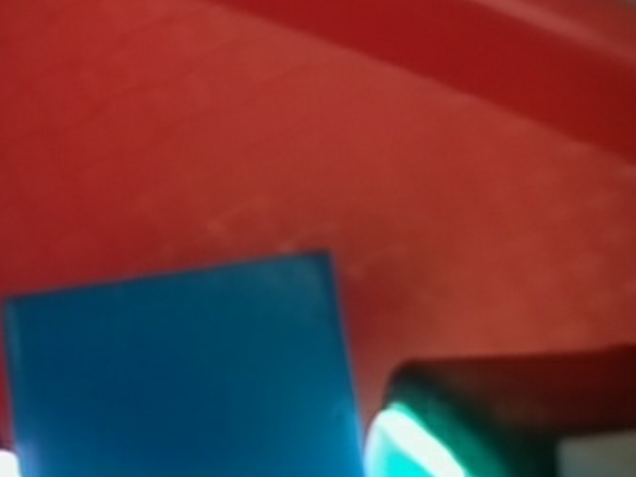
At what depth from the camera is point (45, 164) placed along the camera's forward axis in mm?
92

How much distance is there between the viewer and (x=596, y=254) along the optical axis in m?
0.12

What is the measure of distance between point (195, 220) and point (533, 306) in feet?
0.19

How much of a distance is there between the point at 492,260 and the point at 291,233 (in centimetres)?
3.4

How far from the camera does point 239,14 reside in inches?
4.00

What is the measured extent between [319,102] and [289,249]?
0.080 feet

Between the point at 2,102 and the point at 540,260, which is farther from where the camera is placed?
the point at 540,260

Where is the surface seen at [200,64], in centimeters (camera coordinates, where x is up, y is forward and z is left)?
(2.8, 9.9, 1.8)

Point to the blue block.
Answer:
[185,464]

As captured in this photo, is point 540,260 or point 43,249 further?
point 540,260

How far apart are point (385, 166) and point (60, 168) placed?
0.05 metres

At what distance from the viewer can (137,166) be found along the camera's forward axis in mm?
96

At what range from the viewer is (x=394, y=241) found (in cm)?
10.6

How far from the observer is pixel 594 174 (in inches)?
4.62

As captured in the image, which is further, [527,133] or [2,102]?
[527,133]

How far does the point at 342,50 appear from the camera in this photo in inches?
4.18

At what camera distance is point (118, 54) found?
0.315ft

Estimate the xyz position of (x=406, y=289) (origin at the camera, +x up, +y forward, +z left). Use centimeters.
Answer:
(-0.8, 10.6, -1.4)
